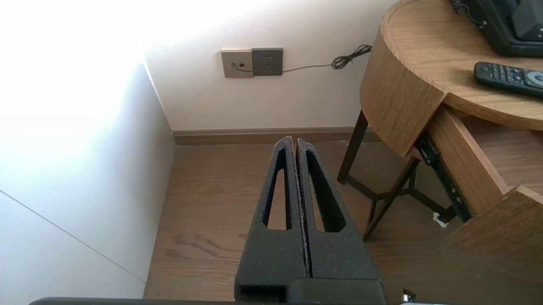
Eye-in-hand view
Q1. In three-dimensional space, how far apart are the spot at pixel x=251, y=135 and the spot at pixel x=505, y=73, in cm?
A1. I'd say 76.4cm.

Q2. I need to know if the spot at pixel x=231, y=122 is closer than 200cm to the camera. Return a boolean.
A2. true

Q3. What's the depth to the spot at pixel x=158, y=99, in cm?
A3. 87.4cm.

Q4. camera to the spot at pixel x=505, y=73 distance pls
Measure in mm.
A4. Roughly 381mm from the viewpoint.

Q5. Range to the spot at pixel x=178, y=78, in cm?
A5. About 81.6cm from the camera.

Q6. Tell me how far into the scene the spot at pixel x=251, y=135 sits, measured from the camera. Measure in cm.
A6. Close to 103.0cm.

